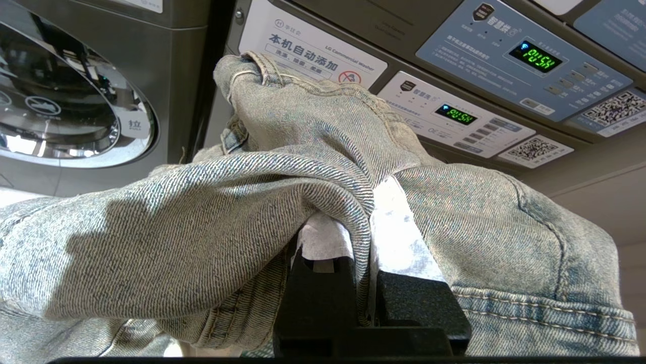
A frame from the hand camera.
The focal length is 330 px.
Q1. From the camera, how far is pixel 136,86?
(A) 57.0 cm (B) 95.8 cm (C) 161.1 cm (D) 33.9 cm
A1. (A) 57.0 cm

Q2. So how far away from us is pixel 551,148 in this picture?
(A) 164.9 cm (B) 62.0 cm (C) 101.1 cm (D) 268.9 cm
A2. (B) 62.0 cm

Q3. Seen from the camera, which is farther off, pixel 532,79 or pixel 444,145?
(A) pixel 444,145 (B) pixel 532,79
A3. (A) pixel 444,145

